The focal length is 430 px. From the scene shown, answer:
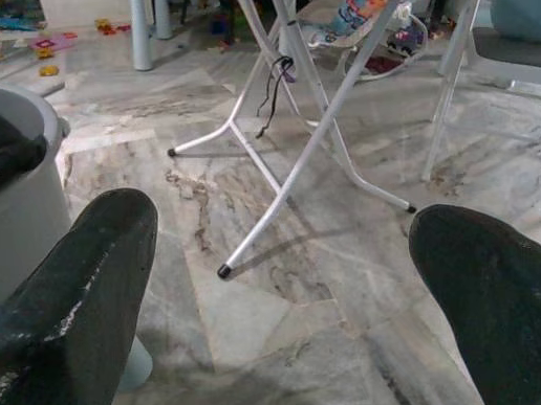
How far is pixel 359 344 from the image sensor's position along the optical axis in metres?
0.906

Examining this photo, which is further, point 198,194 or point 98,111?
point 98,111

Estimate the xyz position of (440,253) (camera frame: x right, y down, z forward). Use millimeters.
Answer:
(38, 11, 94)

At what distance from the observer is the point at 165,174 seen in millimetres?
1254

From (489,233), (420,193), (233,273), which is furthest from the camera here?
(420,193)

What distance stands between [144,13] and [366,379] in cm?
153.2

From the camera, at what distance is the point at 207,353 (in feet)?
2.874

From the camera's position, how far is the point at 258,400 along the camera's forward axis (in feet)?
2.679

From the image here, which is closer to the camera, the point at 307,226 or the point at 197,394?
the point at 197,394

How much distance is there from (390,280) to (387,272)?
2.4cm

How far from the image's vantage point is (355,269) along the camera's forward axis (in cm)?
104.2

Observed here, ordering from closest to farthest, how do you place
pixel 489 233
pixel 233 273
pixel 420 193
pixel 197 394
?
pixel 489 233
pixel 197 394
pixel 233 273
pixel 420 193

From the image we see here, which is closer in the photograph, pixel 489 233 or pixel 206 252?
pixel 489 233

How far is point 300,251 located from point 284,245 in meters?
0.043

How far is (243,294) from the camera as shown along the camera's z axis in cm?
97.4

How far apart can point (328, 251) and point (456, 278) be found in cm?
100.1

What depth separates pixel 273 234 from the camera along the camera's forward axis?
1.108 metres

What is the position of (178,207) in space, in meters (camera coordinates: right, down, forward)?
(-0.249, 0.014, 1.160)

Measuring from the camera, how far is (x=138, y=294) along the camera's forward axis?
3.84 inches

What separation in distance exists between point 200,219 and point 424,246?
105.4 centimetres

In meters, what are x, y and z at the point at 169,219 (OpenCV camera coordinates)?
(-0.267, 0.044, 1.126)

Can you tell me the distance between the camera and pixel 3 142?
439 mm

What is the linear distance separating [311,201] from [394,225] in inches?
9.17
